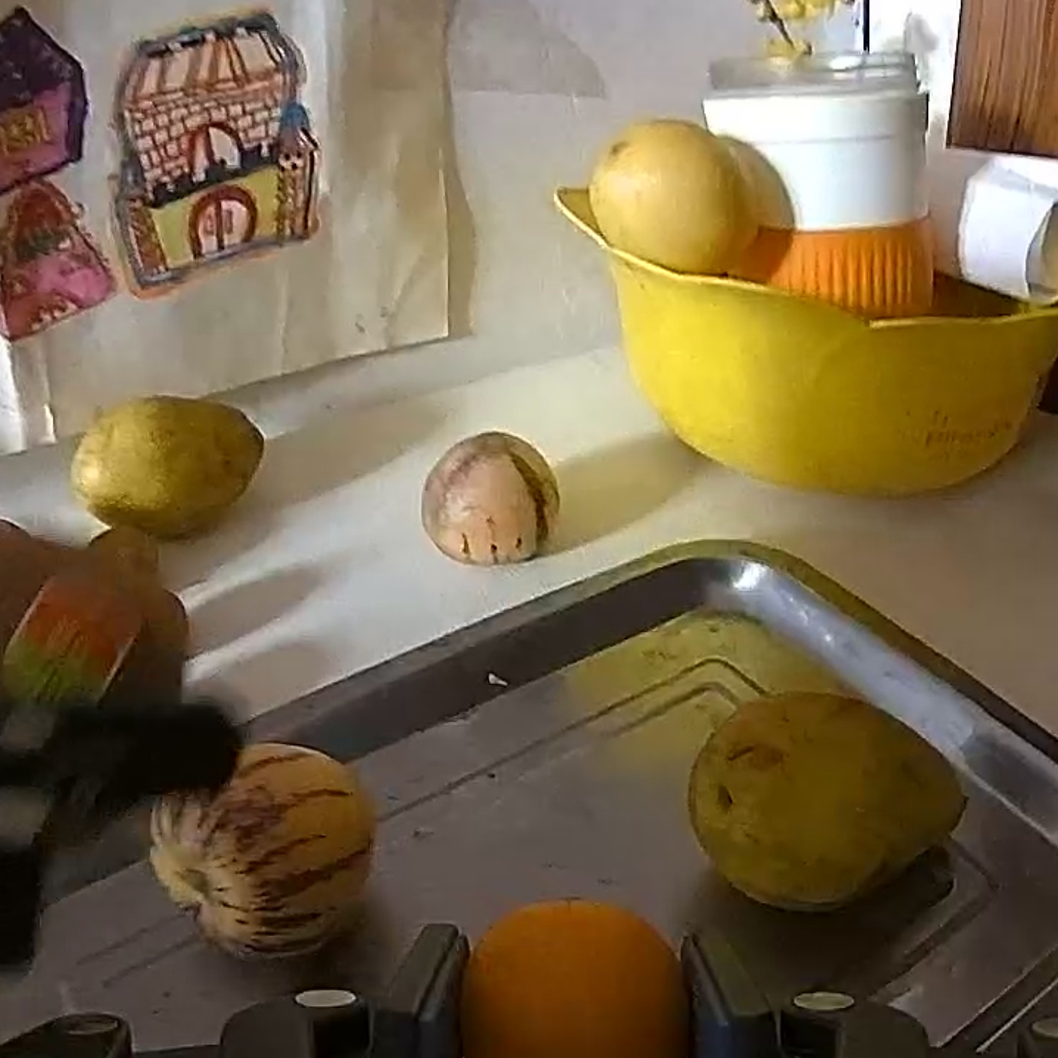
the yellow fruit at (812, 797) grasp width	2.2 in.
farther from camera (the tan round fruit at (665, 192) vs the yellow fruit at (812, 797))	The tan round fruit.
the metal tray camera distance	12.5 in.
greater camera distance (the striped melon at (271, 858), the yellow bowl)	The yellow bowl.
